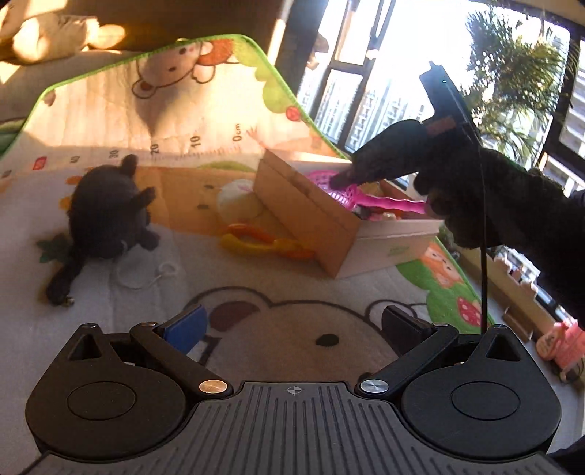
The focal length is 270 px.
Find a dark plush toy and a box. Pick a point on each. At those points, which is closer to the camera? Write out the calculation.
Dark plush toy: at (108, 215), depth ≈ 17.0 cm
Box: at (348, 244), depth ≈ 25.1 cm
Depths: 17.0 < 25.1
Closer to the camera: dark plush toy
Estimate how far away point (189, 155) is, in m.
0.566
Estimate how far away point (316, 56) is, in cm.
145.5
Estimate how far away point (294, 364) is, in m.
0.176
